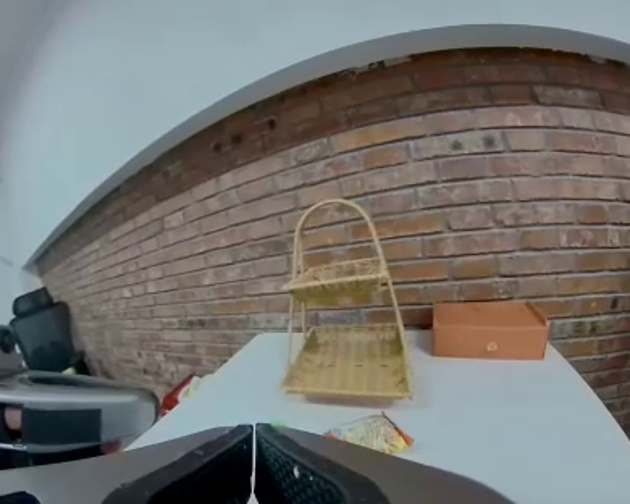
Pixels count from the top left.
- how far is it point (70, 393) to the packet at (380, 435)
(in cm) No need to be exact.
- About 33 centimeters
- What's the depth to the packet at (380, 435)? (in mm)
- About 263 millimeters
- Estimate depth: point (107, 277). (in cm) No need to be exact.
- About 100 centimeters
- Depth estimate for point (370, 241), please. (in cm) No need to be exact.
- About 66 centimeters
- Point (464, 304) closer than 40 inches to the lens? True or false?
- True
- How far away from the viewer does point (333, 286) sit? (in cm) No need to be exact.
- About 36 centimeters
